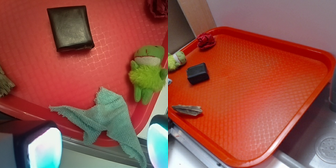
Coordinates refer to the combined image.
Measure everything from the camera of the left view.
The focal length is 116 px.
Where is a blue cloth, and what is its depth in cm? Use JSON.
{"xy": [107, 117], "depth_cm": 15.5}
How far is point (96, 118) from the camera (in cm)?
15.3
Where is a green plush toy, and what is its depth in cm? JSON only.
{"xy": [148, 71], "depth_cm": 14.8}
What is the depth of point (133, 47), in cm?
17.2
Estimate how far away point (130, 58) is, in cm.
17.3
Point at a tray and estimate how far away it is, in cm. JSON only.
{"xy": [35, 70], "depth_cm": 14.6}
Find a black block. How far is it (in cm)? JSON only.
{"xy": [70, 28], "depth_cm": 12.5}
